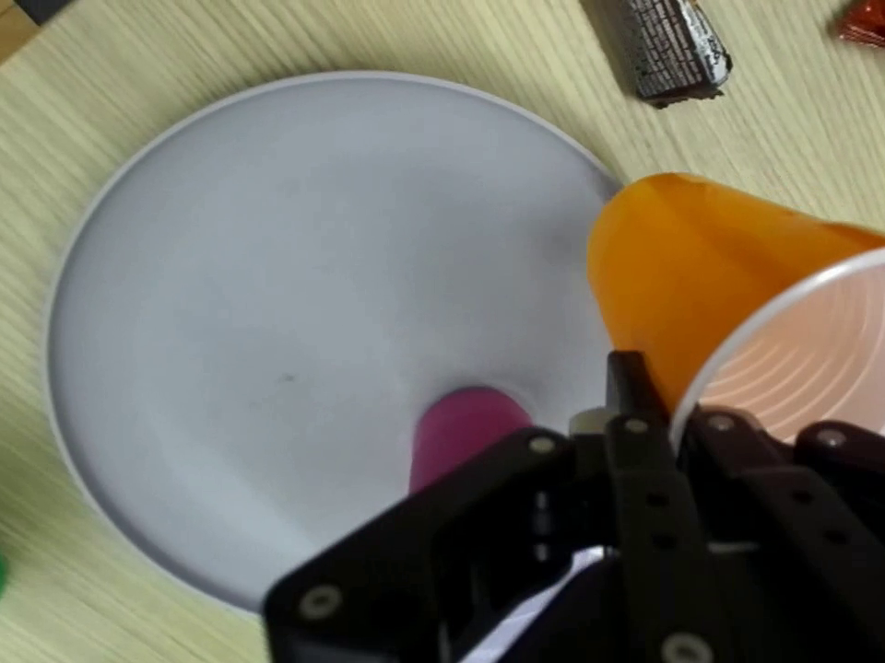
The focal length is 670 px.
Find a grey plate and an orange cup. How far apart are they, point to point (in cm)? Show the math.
Grey plate: at (325, 265), depth ≈ 27.4 cm
Orange cup: at (805, 320), depth ≈ 20.5 cm
Offset in the image plane ≈ 16.7 cm
Depth offset = 27.4 − 20.5 = 6.9 cm
Straight-line distance = √(offset in the image plane² + depth offset²) = √(16.7² + 6.9²) = 18.1 cm
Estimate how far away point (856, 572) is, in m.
0.081
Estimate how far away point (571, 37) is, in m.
0.261
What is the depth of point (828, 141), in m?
0.297
